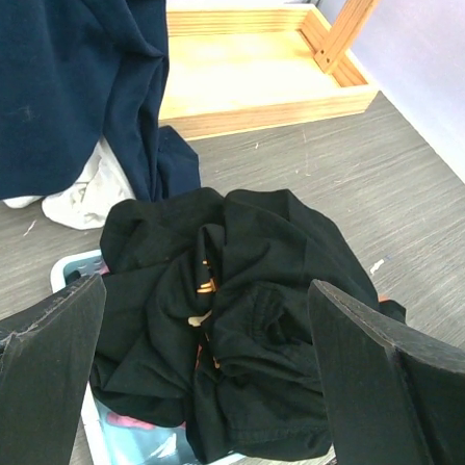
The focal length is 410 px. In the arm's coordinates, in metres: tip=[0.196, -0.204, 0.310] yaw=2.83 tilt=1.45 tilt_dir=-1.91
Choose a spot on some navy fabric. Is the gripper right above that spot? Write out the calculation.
Navy fabric: at (69, 63)
Spot straight below the gripper: (140, 403)
Error right in the picture ≈ -0.089 m
Error up in the picture ≈ 0.202 m
Picture right, in the arm's axes = (cos(yaw), sin(yaw)) = (cos(2.83), sin(2.83)) = (-0.952, 0.307)
Picture up, in the arm's axes = (-sin(yaw), cos(yaw)) = (-0.307, -0.952)
Move = error right × picture right + error up × picture up = -0.089 × (-0.952, 0.307) + 0.202 × (-0.307, -0.952) = (0.023, -0.220) m
Goal = tip + move = (0.196, -0.204) + (0.023, -0.220) = (0.219, -0.424) m
Distance to move = √(0.023² + (-0.220)²) = 0.221 m
Lined up (within 0.02 m)? 0.221 ≥ 0.02, so no
